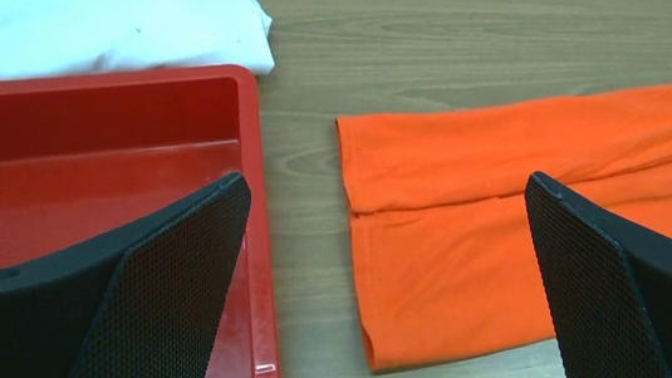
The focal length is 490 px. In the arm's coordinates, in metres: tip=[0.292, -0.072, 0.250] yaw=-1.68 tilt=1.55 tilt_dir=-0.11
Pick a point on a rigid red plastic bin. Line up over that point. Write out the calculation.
Rigid red plastic bin: at (102, 148)
Where the gripper would land: (347, 366)
Error right in the picture ≈ -0.205 m
Error up in the picture ≈ 0.148 m
Picture right, in the arm's axes = (cos(yaw), sin(yaw)) = (cos(-1.68), sin(-1.68)) = (-0.109, -0.994)
Picture up, in the arm's axes = (-sin(yaw), cos(yaw)) = (0.994, -0.109)
Move = error right * picture right + error up * picture up = -0.205 * (-0.109, -0.994) + 0.148 * (0.994, -0.109) = (0.169, 0.188) m
Goal = tip + move = (0.292, -0.072) + (0.169, 0.188) = (0.461, 0.116) m
Distance to move = sqrt(0.169^2 + 0.188^2) = 0.253 m
Lined up already (within 0.02 m)? 0.253 >= 0.02, so no
